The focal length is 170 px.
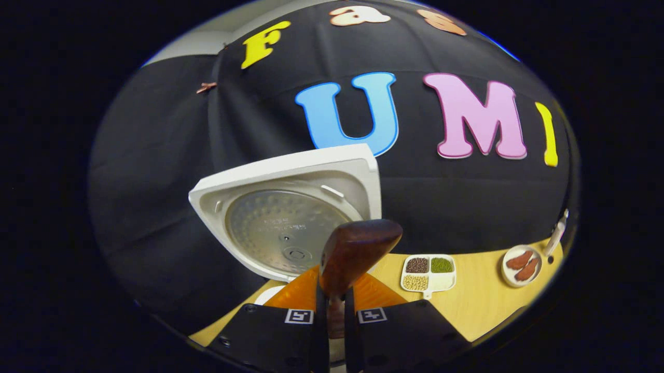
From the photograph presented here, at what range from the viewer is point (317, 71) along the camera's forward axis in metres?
0.413

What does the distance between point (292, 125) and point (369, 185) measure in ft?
1.606

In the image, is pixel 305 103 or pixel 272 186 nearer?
pixel 272 186

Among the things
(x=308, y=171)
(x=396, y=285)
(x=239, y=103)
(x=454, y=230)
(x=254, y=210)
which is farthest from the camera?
(x=239, y=103)

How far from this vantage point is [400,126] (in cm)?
41.9

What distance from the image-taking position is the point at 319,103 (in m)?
0.458

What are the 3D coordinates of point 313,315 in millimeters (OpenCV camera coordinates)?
(-9, 73, 61)

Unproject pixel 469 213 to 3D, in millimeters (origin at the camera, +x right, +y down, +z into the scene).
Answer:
(475, 89, 422)

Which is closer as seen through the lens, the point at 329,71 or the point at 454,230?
the point at 329,71

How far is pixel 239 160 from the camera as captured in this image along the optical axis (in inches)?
24.76

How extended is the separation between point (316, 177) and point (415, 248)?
22.91 inches

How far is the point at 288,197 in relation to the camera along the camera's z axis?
143 mm

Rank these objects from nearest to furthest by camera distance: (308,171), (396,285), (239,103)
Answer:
(308,171), (396,285), (239,103)

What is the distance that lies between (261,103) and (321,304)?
68.5 cm

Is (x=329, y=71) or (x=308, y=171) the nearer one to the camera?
(x=308, y=171)

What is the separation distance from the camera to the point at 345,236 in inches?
2.63

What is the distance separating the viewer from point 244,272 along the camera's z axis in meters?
0.687

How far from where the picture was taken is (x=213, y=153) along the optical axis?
61.2 cm

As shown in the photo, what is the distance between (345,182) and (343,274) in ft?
0.272

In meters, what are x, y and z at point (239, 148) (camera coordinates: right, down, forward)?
(-0.397, -0.208, 0.611)

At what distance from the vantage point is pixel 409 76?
1.123 feet

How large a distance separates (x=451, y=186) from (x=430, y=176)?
0.086 meters

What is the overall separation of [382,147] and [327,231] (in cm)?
38.4
